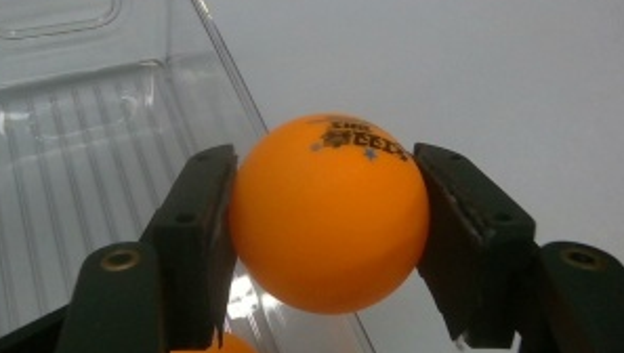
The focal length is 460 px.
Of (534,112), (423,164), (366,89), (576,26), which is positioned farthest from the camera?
(576,26)

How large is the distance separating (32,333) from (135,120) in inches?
6.46

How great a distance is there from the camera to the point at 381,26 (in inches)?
11.39

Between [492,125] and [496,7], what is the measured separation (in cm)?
11.3

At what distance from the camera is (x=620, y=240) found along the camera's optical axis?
25.3 cm

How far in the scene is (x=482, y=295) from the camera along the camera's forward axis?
7.3 centimetres

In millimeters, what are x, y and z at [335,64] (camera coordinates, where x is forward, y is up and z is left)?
(263, 65, -13)

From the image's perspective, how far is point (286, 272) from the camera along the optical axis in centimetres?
7.6

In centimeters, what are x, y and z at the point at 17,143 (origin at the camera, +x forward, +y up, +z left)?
(19.1, 1.4, 13.0)

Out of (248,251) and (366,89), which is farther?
(366,89)

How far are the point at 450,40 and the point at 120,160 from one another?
21.8 cm

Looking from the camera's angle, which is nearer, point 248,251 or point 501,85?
point 248,251

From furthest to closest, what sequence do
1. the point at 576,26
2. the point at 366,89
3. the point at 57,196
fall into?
the point at 576,26
the point at 366,89
the point at 57,196

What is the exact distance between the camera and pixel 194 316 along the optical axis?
2.93 inches

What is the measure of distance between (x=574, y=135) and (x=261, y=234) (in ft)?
0.885

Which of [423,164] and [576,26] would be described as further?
[576,26]

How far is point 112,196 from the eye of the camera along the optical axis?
0.630 ft

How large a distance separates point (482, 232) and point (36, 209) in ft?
0.583

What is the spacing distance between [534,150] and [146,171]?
0.215 metres

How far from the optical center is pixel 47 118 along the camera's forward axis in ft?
0.656

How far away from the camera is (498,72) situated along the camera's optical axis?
297 millimetres

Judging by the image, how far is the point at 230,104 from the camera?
23.1cm

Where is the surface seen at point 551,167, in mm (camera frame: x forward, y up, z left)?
(267, 6, -135)
